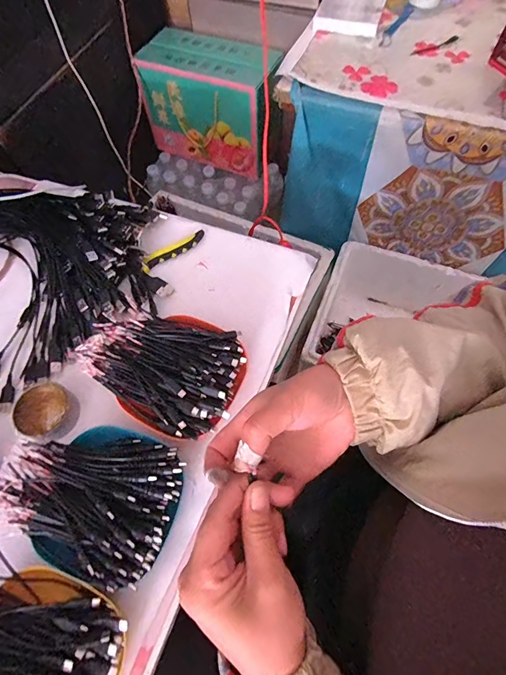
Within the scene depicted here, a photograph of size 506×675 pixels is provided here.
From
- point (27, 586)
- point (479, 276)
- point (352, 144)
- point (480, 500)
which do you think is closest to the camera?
point (480, 500)

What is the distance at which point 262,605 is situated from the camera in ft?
0.710

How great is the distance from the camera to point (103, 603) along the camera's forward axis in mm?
334

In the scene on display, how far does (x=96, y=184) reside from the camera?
887 millimetres

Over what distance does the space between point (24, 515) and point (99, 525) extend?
0.075 meters

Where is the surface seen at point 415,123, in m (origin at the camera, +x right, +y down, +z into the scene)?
(0.274, -0.361, 0.627)

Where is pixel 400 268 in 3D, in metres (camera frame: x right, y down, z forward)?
(0.355, -0.167, 0.895)

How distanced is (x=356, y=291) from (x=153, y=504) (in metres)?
0.835

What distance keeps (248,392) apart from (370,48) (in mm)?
728

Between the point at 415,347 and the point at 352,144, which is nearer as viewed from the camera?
the point at 415,347

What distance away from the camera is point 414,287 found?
93.1cm

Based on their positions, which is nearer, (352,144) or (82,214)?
(82,214)

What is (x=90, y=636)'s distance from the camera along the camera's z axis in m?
0.318

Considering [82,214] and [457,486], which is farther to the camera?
[82,214]

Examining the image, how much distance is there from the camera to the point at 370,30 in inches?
28.51

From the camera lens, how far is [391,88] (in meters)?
0.665

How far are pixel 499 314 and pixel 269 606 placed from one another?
28.7cm

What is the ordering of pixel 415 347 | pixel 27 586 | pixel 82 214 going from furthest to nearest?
1. pixel 82 214
2. pixel 27 586
3. pixel 415 347

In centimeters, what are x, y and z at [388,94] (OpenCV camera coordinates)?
(24.0, -42.9, 65.7)

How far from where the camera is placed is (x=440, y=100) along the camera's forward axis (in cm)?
64.2

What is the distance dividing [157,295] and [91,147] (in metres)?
0.572

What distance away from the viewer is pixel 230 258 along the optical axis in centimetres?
54.0

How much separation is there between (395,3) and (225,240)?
0.703 meters
